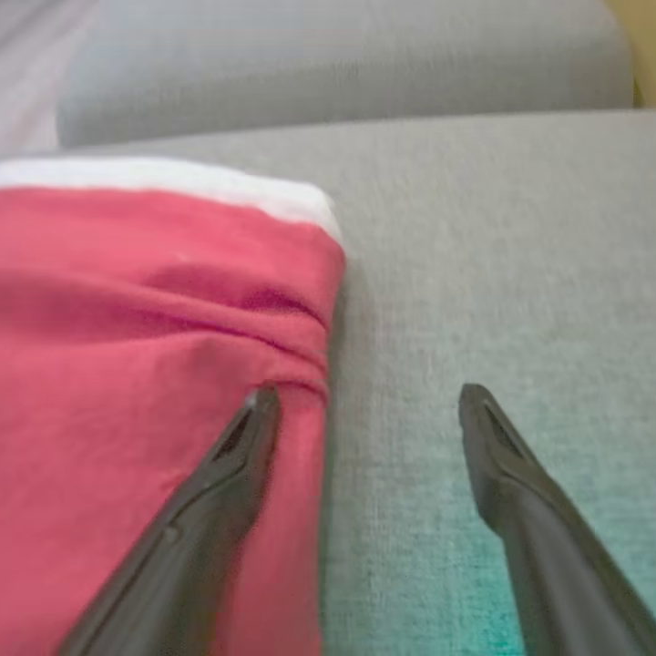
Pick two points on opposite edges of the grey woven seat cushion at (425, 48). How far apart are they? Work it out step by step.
True size ~ 51.5 cm
Edges: (68, 74), (622, 35)
Apparent size = sqrt((622 - 68)**2 + (74 - 35)**2) = 555 px
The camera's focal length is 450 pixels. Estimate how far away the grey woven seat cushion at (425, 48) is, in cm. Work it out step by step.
Depth = focal length * true size / apparent size = 450 * 51.5 / 555 = 41.8 cm
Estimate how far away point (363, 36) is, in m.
0.38
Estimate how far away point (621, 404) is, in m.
0.13
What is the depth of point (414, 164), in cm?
21.1
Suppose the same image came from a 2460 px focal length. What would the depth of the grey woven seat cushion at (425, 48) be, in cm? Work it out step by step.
Depth = focal length * true size / apparent size = 2460 * 51.5 / 555 = 228.3 cm
